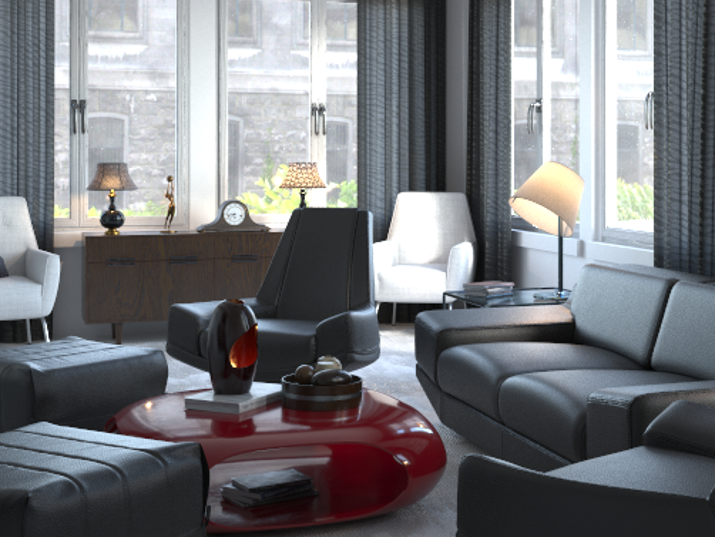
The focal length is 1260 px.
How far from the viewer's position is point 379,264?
7.34 m

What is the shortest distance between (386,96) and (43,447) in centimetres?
502

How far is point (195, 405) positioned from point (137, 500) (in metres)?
0.93

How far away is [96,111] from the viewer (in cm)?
751

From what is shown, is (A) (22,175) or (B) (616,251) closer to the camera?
(B) (616,251)

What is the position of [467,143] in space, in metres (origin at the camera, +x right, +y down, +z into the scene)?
(0.68, -0.78, 7.78)

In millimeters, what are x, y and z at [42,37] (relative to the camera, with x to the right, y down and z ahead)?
(-1787, -1315, 7278)

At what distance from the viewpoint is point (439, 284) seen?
7207mm

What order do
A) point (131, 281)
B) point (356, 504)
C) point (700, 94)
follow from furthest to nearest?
1. point (131, 281)
2. point (700, 94)
3. point (356, 504)

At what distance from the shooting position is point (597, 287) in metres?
4.78

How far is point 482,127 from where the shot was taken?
7.63 metres

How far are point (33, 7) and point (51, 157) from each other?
85 cm

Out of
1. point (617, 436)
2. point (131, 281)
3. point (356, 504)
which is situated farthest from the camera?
point (131, 281)

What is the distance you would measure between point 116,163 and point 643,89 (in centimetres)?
296

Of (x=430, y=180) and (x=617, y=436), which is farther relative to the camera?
(x=430, y=180)

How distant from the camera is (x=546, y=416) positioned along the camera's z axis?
3.75 meters

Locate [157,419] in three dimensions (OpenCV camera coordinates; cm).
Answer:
(-57, 43, 374)

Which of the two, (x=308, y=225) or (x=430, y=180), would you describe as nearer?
(x=308, y=225)

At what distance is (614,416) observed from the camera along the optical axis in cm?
333

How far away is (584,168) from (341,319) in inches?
83.1

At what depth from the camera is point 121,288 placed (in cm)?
713

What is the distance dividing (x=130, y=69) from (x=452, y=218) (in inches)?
83.1

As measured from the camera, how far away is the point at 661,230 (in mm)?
5492
